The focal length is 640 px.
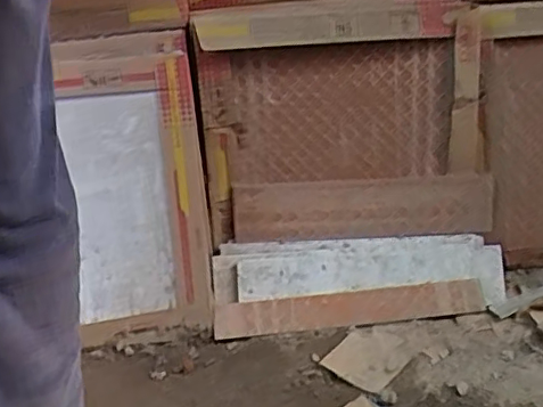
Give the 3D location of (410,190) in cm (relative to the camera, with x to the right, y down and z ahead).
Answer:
(28.9, -2.6, 133.6)

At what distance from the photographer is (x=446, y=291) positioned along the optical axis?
4.182 ft

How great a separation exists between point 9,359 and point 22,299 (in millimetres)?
37

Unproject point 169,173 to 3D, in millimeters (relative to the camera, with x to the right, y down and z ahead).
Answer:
(-189, -55, 1193)

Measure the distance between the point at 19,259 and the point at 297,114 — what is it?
0.94 meters

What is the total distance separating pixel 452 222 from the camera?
1.35 m

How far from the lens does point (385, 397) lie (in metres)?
1.05

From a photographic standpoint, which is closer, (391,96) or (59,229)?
(59,229)

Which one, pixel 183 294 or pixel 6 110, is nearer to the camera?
pixel 6 110

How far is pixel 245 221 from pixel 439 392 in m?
0.48

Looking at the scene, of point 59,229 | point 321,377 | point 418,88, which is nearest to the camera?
point 59,229

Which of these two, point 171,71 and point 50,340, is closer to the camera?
point 50,340

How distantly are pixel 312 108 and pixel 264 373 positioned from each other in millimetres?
519

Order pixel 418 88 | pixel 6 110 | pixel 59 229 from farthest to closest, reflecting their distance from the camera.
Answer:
pixel 418 88
pixel 59 229
pixel 6 110

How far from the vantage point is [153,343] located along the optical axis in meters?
1.21

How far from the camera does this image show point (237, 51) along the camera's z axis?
4.107 feet

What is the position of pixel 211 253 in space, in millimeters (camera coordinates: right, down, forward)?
(-120, 100, 1285)

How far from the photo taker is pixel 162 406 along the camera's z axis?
3.630ft

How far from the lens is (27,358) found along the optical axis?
0.39 m

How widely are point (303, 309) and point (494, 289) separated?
389 millimetres

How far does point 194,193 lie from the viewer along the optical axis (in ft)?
3.97

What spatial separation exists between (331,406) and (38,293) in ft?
2.55

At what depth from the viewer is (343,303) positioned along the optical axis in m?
1.26
